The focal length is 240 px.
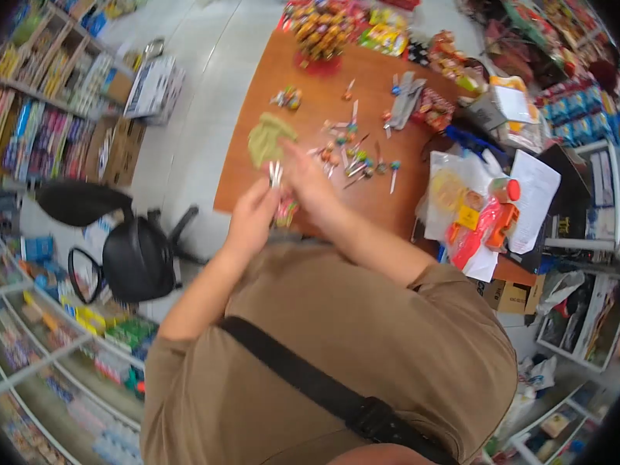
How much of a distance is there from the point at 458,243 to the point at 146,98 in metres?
1.76

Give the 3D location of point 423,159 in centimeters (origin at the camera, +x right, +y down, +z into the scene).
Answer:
(32.0, -19.9, 59.4)

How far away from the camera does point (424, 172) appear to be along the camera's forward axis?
0.60 meters

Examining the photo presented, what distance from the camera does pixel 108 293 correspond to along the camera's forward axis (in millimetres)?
1154

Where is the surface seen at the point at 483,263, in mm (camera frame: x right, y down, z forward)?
(460, 88, 502)

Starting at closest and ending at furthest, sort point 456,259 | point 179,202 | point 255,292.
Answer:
point 255,292
point 456,259
point 179,202

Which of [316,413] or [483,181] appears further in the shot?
[483,181]

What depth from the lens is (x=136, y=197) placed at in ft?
4.20

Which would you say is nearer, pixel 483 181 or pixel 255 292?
pixel 255 292

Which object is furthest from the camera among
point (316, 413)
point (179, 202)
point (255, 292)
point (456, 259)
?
point (179, 202)

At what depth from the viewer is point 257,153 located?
0.54 m

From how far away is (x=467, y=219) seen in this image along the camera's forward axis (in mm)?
462

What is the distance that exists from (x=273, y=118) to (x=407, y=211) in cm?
41.4

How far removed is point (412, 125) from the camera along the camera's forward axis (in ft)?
1.81

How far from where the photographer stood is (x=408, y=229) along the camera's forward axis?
1.959 ft

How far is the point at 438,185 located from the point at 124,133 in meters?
1.66

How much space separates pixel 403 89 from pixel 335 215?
49.6 cm

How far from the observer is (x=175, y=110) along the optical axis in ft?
4.17

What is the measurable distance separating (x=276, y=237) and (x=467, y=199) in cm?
46.6

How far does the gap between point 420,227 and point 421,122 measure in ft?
0.94

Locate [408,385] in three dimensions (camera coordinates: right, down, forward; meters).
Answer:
(0.077, 0.119, 0.145)

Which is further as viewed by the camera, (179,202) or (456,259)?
(179,202)

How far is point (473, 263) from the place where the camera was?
48.7cm
